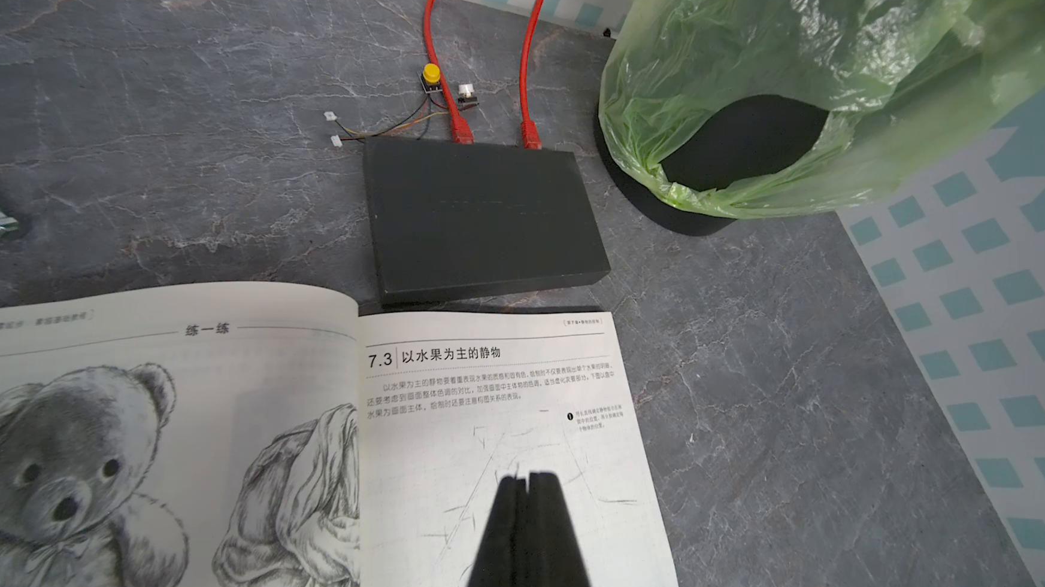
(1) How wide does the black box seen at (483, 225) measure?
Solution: The width of the black box seen at (483, 225) is 10.5 cm.
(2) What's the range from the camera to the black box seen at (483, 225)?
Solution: The depth of the black box seen at (483, 225) is 26.6 cm.
